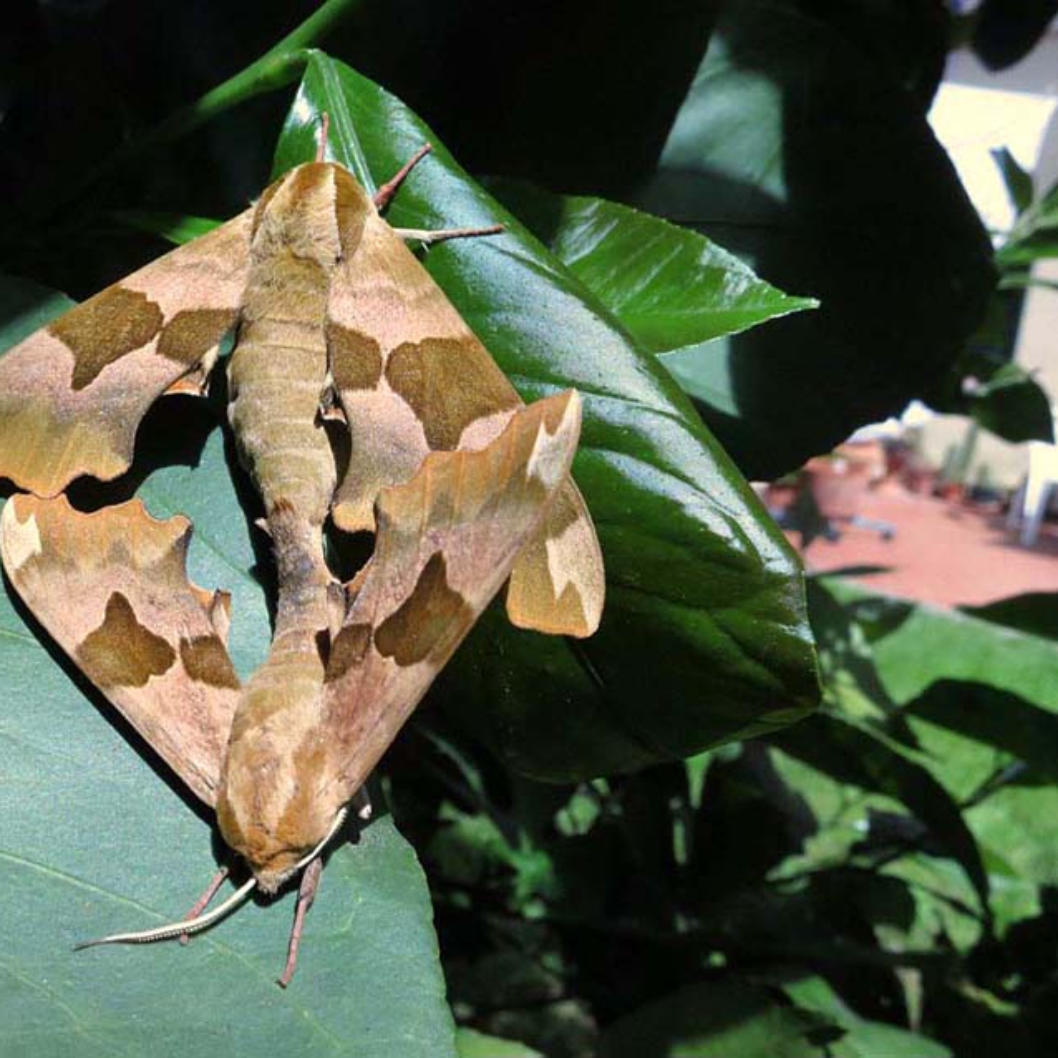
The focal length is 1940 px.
depth of the mating moth pair (centimetres)	17
est. distance the mating moth pair at (287, 415) to the green leaf at (626, 481) (centimetres)	3
